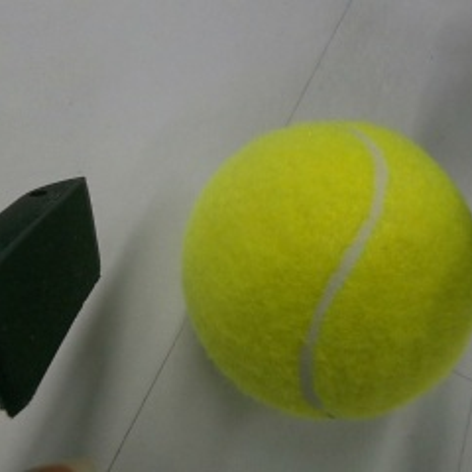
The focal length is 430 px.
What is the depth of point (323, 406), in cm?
7.9
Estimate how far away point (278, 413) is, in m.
0.120
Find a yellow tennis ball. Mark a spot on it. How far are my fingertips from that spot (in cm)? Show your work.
Where the fingertips would meet: at (276, 217), depth ≈ 10.8 cm
Yellow tennis ball: at (335, 272), depth ≈ 7.0 cm
Ahead = object depth − fingertip depth = 7.0 − 10.8 = -3.8 cm
Right of the fingertips ≈ 0.8 cm
Down from the fingertips ≈ 1.1 cm
Total distance = √(ahead² + right² + down²) = √((-3.8)² + 0.8² + 1.1²) = 4.0 cm
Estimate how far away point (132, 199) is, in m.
0.131
